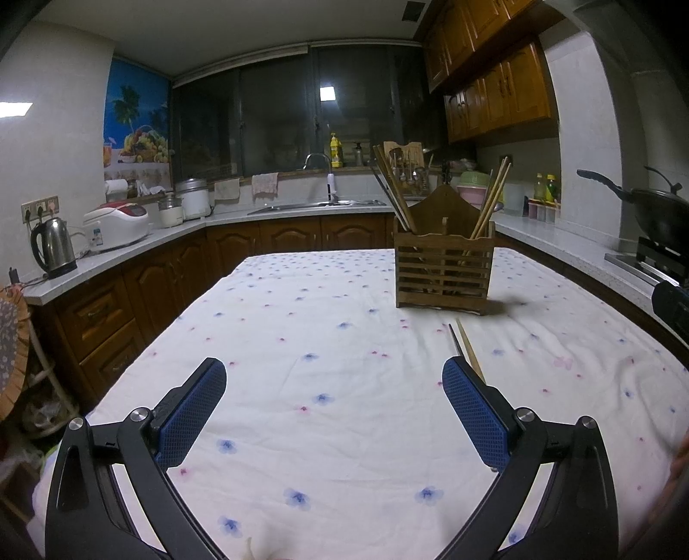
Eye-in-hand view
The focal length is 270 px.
Q: Give me the direct distance from pixel <259, 194> to pixel <175, 273>. (Unit: mm)
A: ~965 mm
Q: Between pixel <342, 421> and pixel <175, 273>, which is further from where the shot was taken?
A: pixel <175, 273>
Q: Which is farther out, pixel <447, 426> or pixel <206, 193>?
A: pixel <206, 193>
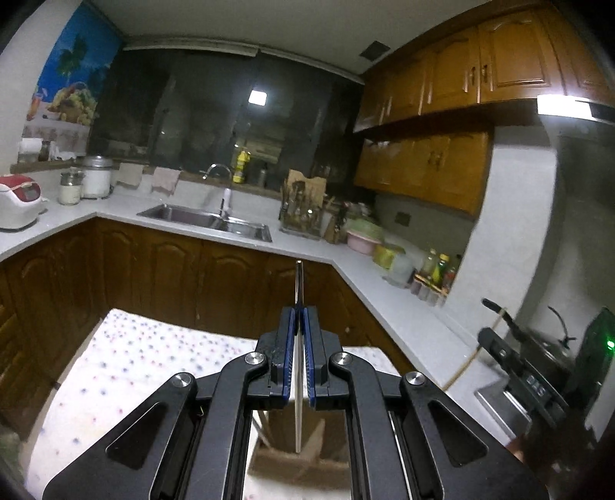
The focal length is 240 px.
Q: Give me the direct distance from pixel <376, 72> to pixel <386, 234>. (Unit: mm)
A: ~1317 mm
Q: Between pixel <117, 150> and pixel <478, 184>, which is further from where the shot was taken?
A: pixel <117, 150>
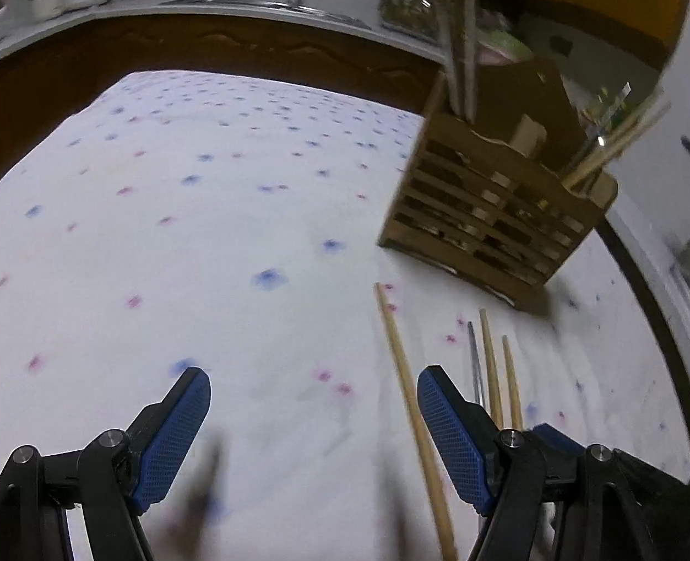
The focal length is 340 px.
Q: Give me the direct distance from pixel <230, 527> to pixel <96, 228>. (Unit: mm)
A: ~206 mm
Q: Between pixel <307, 545> and pixel <190, 105>, which is further from where the shot was taken?
A: pixel <190, 105>
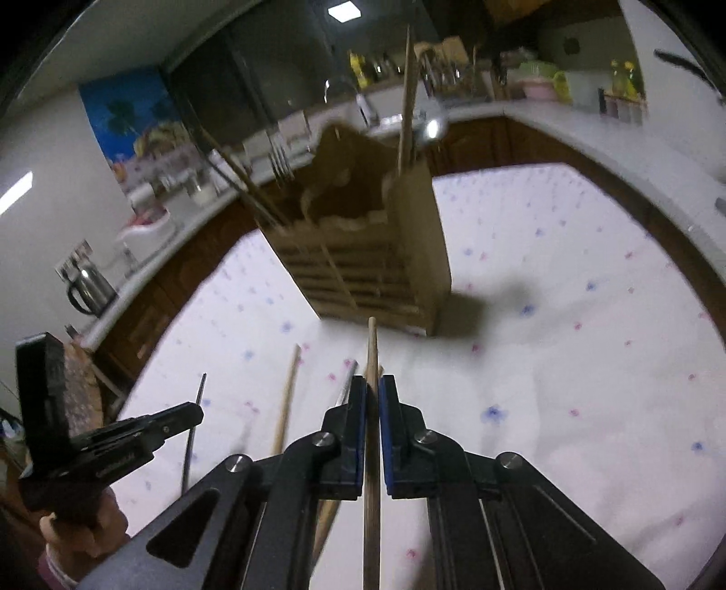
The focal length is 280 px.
Q: Give me the direct distance from pixel <379, 146> to pixel <508, 189>. (Unit: mm)
A: ~293 mm
Q: Between pixel <508, 189> and pixel <443, 100>, which is further from where the shot was taken?
A: pixel <443, 100>
